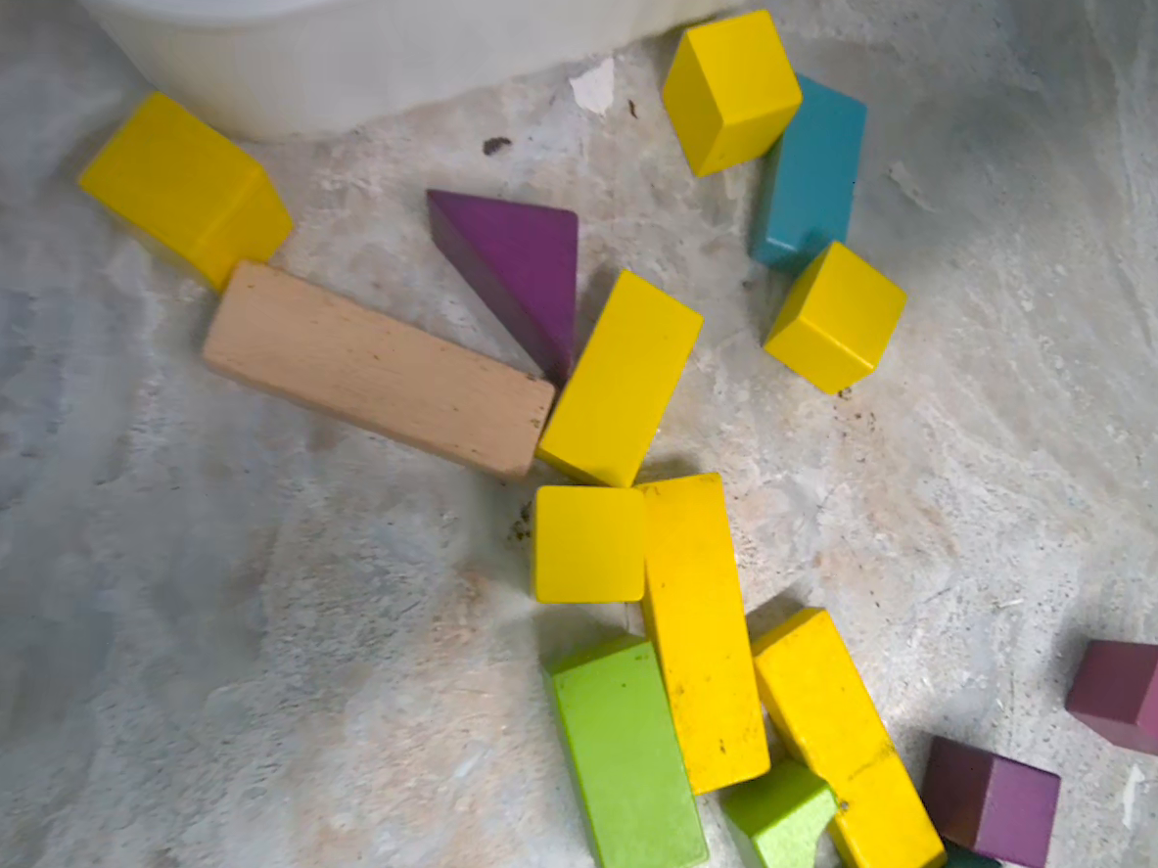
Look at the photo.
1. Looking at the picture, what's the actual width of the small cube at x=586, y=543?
I'd say 3.1 cm.
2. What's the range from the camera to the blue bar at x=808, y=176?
It's 22.4 cm away.
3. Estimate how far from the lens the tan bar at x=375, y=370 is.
About 18.4 cm.
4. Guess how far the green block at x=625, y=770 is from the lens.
It's 18.0 cm away.
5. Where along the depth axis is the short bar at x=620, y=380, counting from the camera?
The camera is 20.1 cm from the short bar at x=620, y=380.
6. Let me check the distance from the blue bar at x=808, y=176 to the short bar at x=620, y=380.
It's about 9.6 cm.
